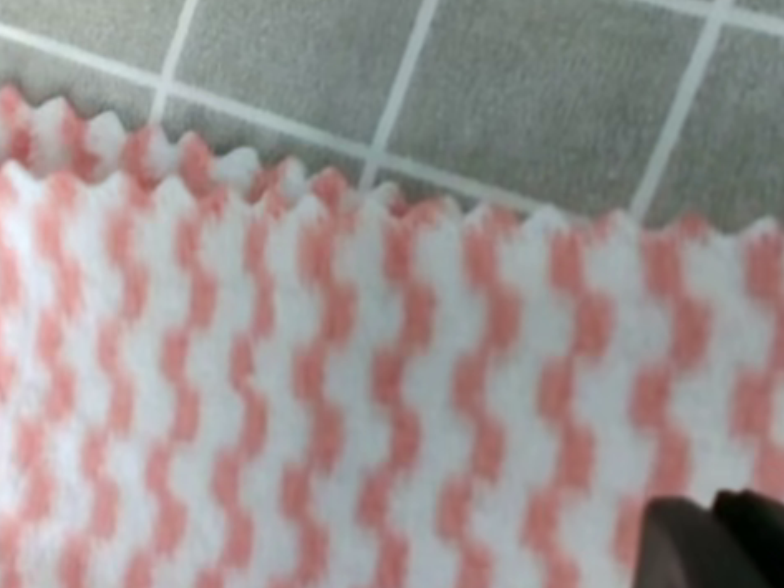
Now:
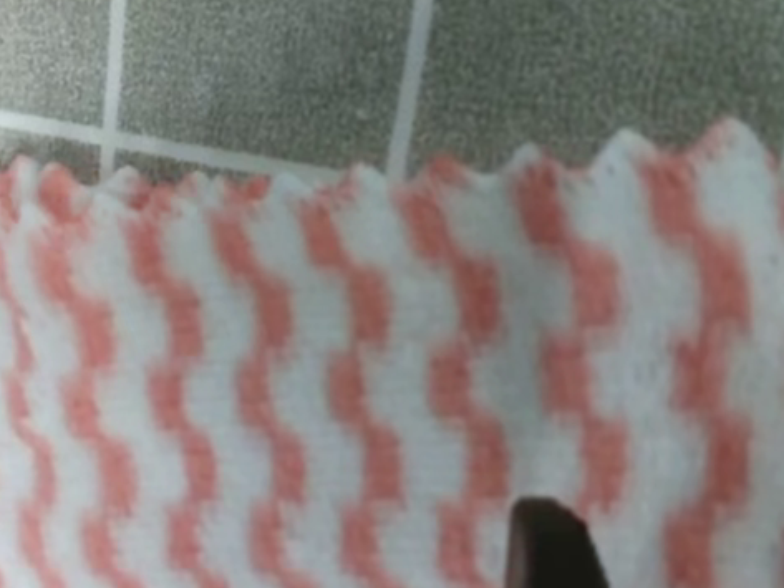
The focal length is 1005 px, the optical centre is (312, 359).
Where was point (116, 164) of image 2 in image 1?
[378, 178]
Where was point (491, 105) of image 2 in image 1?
[725, 187]
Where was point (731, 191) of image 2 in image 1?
out of view
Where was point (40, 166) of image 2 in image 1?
[311, 168]
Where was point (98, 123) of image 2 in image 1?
[368, 142]
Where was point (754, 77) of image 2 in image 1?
out of view
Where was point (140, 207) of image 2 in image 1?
[400, 216]
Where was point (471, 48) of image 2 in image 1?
[717, 141]
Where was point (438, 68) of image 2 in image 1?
[686, 151]
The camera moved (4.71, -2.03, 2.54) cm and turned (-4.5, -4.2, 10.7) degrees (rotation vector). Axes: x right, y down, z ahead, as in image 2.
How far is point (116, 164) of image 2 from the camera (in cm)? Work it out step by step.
Match in image 1: (378, 178)
Lens distortion: small
Without the rotation = (378, 178) rotated by (4.5, 4.2, -10.7) degrees = (411, 78)
Shift in x = 411 - 116 = 295 px
Pixels from centre = 411 - 312 = 99 px
Depth = (focal length * move right - pixels from centre * move ahead) / shift = (1005 * 4.71 - 99 * 2.54) / 295 = (4733.55 - 251.46) / 295 = 4482.09 / 295 = 15.2 cm
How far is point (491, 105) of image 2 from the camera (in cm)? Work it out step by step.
Match in image 1: (725, 187)
Lens distortion: small
Without the rotation = (725, 187) rotated by (4.5, 4.2, -10.7) degrees = (774, 12)
Shift in x = 774 - 491 = 283 px
Pixels from centre = 774 - 312 = 462 px
Depth = (focal length * move right - pixels from centre * move ahead) / shift = (1005 * 4.71 - 462 * 2.54) / 283 = (4733.55 - 1173.48) / 283 = 3560.07 / 283 = 12.6 cm
